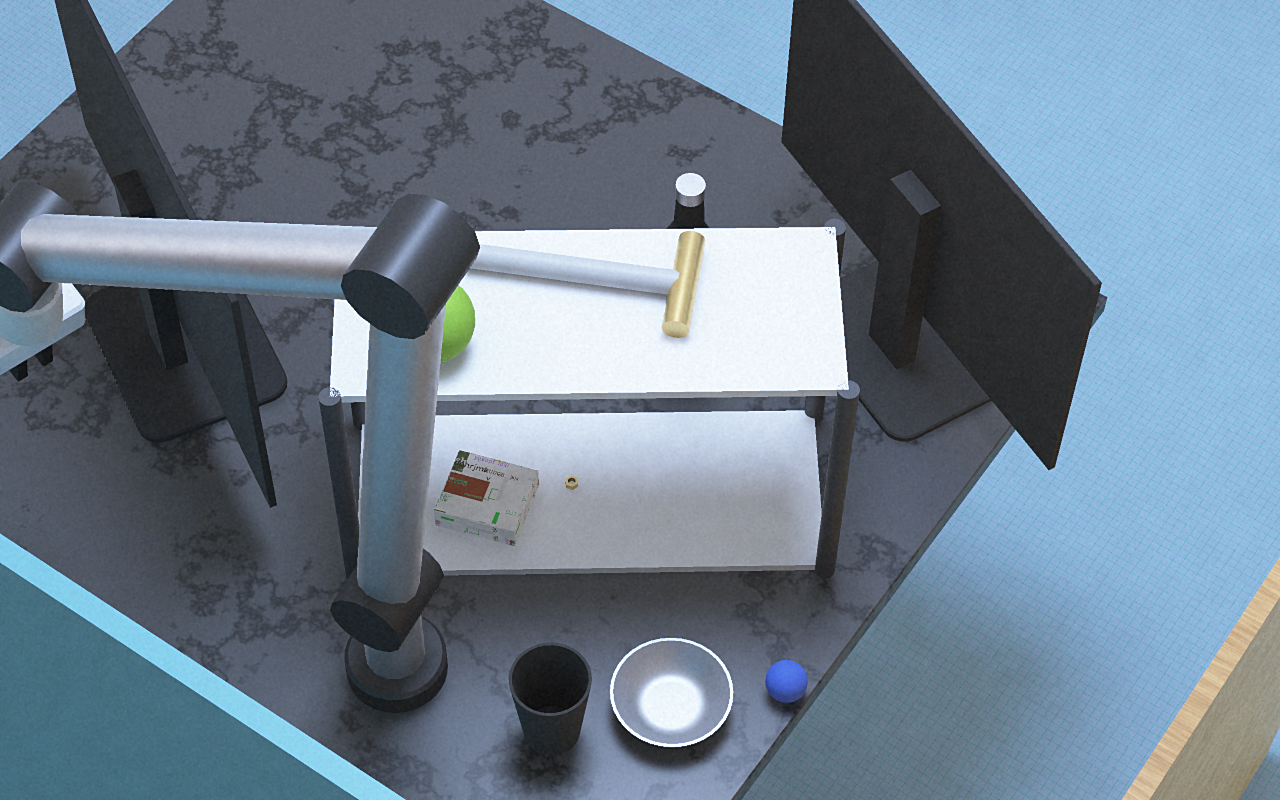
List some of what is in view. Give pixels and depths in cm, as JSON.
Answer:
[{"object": "hammer", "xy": [614, 274], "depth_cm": 255.2}, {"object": "monitor", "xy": [936, 243], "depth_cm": 274.9}]

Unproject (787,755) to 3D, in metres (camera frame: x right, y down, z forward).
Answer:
(0.192, 0.463, 3.467)

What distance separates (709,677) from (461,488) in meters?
0.332

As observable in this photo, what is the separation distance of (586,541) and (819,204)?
1.743ft

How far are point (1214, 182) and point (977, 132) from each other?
1.196ft

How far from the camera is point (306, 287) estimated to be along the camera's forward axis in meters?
2.136

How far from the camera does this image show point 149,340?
115.09 inches

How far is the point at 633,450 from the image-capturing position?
284.8 cm

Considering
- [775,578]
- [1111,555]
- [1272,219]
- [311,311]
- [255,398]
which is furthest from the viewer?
[1272,219]

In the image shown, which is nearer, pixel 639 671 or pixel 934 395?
pixel 639 671

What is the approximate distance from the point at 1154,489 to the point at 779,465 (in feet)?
3.413

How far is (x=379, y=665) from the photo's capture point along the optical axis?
264.3cm

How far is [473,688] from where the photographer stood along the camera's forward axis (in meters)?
2.693

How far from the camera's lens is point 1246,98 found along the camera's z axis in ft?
13.519

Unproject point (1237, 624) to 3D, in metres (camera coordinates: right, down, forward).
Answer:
(0.551, 0.207, 2.455)

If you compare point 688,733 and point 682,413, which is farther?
point 682,413

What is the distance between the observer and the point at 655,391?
2503 mm

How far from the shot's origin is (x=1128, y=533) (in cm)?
366.7
